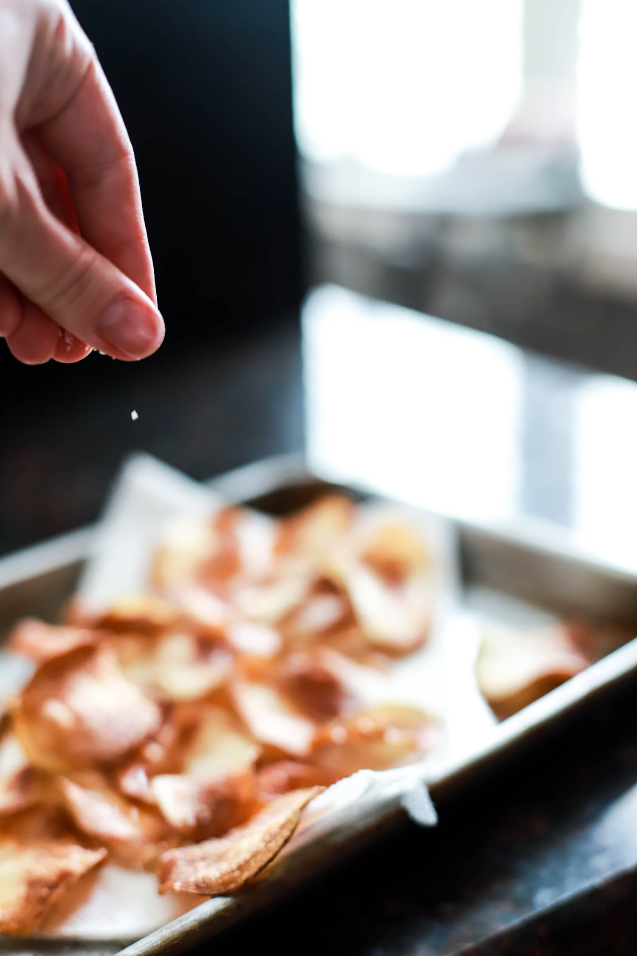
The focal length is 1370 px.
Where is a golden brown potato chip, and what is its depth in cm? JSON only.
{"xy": [234, 850], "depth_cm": 40.3}
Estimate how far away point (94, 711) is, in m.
0.49
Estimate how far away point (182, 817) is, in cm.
44.0
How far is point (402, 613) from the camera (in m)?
0.60
